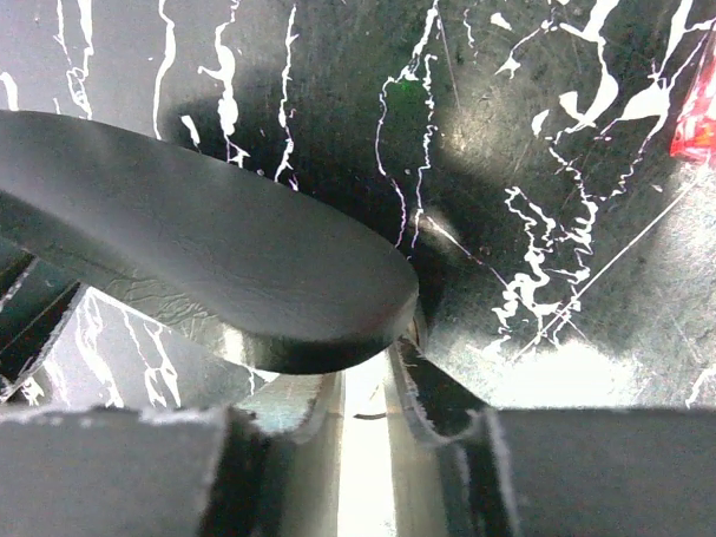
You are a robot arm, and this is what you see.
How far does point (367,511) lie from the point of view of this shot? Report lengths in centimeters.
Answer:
21 centimeters
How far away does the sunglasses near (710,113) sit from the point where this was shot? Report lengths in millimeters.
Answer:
78 millimeters
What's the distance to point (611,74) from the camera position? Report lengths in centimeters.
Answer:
11 centimeters
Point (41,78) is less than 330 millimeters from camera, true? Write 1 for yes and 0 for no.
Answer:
1
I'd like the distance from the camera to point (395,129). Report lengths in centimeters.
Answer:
14 centimeters
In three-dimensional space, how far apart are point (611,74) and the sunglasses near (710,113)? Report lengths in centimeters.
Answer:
4 centimeters
